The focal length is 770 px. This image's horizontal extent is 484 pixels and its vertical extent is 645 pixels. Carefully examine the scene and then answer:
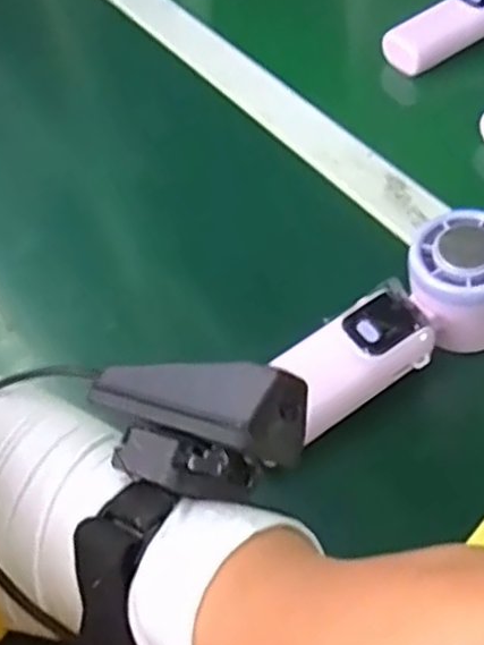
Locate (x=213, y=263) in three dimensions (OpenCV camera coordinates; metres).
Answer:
(-0.023, -0.049, 0.642)

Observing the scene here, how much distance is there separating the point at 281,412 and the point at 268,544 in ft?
0.127

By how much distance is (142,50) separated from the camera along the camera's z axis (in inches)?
26.45

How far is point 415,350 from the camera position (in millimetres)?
373

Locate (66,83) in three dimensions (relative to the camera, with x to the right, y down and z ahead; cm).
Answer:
(-14.9, -20.4, 66.1)

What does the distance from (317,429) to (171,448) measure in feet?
0.510

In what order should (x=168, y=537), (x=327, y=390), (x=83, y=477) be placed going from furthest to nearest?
(x=327, y=390) → (x=83, y=477) → (x=168, y=537)

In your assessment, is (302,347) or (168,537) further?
(302,347)

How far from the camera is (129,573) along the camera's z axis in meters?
0.227

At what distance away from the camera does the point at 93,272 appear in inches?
24.68

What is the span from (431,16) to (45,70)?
327 mm

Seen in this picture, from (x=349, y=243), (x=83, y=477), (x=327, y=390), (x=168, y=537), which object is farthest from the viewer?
(x=349, y=243)

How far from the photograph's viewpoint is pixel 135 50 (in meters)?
0.675

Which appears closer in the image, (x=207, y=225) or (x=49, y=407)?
(x=49, y=407)

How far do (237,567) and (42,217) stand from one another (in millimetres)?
459

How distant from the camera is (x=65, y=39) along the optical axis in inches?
27.24

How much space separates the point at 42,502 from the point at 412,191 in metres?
0.325

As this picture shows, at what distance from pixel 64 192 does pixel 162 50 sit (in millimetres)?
156

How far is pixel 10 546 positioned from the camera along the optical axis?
261 millimetres

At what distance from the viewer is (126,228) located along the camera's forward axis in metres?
0.634

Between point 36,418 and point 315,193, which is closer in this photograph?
point 36,418

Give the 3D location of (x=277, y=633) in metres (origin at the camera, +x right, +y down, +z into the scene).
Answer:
(0.008, 0.072, 0.184)

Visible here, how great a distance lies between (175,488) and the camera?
0.759 feet
